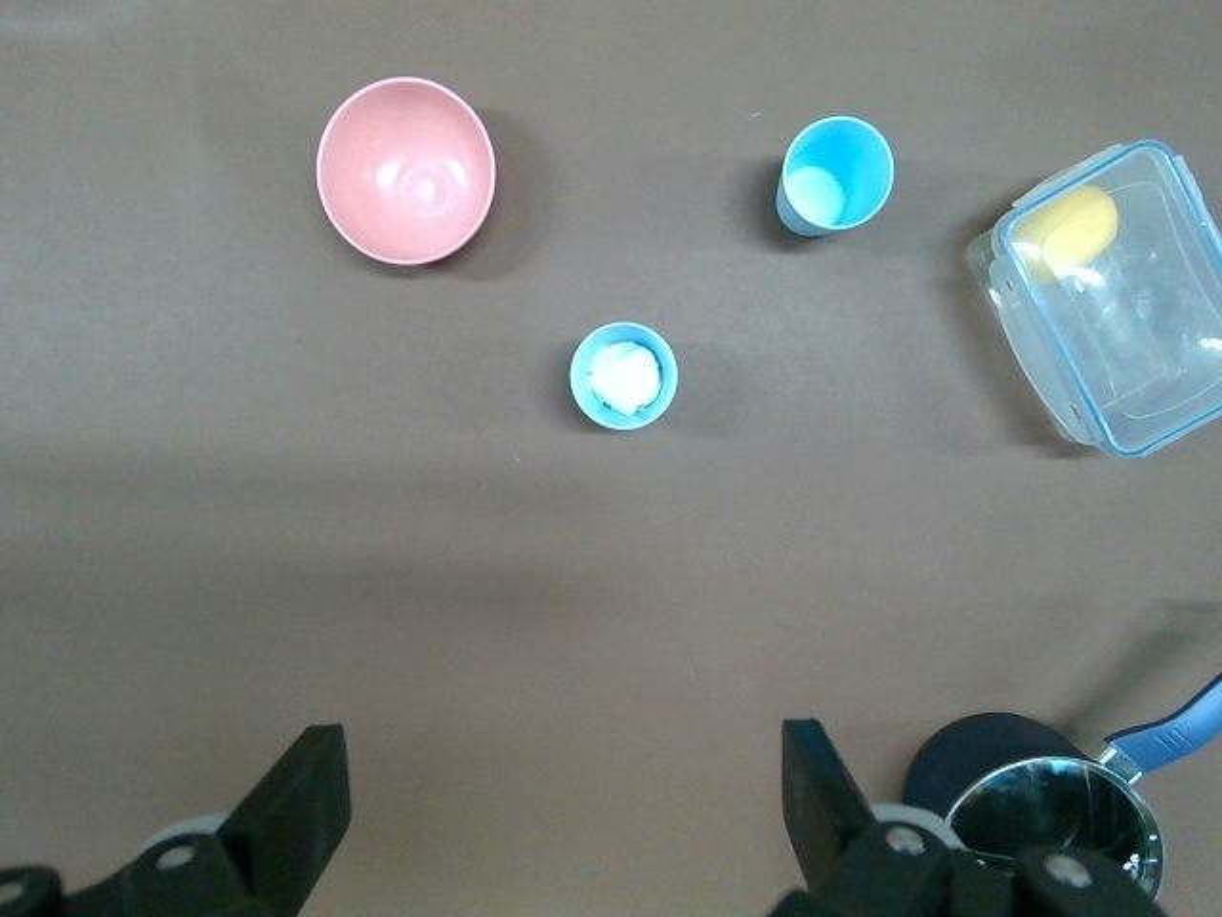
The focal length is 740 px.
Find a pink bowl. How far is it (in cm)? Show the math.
Position in the image: (405, 148)
Edge pixels: (406, 77), (406, 264)
Apparent span = 264 - 77 = 187 px
Physical span ≈ 13.5 cm
Distance = focal length × physical span / apparent span = 740 × 13.5 / 187 = 53.4 cm
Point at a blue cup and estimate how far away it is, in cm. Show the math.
Position in the image: (837, 172)
Edge pixels: (835, 117), (835, 232)
Apparent span = 232 - 117 = 115 px
Physical span ≈ 8.7 cm
Distance = focal length × physical span / apparent span = 740 × 8.7 / 115 = 56.0 cm
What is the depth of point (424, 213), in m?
0.59
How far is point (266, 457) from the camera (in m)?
0.62
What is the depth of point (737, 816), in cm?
64.5
